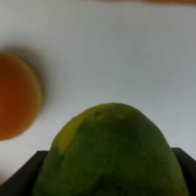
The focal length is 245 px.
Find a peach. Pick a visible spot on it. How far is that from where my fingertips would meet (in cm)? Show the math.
Where the fingertips would meet: pixel (109, 163), depth ≈ 12.0 cm
Peach: pixel (3, 96), depth ≈ 16.6 cm
Forward = object depth − fingertip depth = 16.6 − 12.0 = 4.6 cm
Right of the fingertips ≈ -7.0 cm
Down from the fingertips ≈ -3.3 cm
Total distance = √(forward² + right² + down²) = √(4.6² + (-7.0)² + (-3.3)²) = 9.0 cm
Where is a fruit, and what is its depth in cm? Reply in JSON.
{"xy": [110, 155], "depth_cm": 8.2}
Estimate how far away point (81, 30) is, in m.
0.20
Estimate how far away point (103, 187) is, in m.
0.08
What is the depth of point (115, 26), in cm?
19.4
